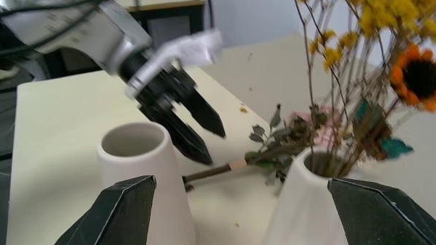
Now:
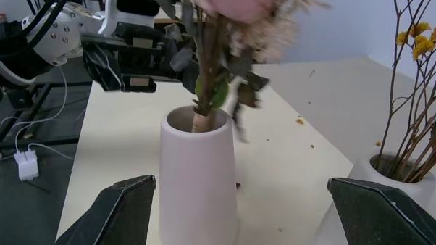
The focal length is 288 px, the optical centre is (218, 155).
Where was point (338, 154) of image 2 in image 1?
hidden
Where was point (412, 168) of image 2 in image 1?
[341, 162]
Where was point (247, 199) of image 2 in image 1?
[201, 200]
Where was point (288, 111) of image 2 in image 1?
[230, 100]
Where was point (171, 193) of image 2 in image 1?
hidden
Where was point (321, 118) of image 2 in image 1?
[262, 103]
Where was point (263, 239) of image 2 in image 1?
[222, 238]
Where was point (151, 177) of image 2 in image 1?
on the gripper
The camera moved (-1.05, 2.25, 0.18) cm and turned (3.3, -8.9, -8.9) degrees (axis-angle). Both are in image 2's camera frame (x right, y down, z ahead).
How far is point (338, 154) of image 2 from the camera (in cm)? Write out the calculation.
Same point in image 1: hidden, so can't triangulate
Estimated depth ≈ 44.6 cm
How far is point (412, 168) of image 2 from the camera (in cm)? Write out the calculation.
Same point in image 1: (341, 162)
Lens distortion: small
Without the rotation = (341, 162) rotated by (-3.3, 8.9, 8.9) degrees = (395, 204)
Shift in y = 204 - 168 = 36 px
Pixels from centre = 204 - 155 = 49 px
Depth = (focal length * move down - pixels from centre * move ahead) / shift = (288 * 2.25 - 49 * 0.18) / 36 = (648 - 8.82) / 36 = 639.18 / 36 = 17.8 cm
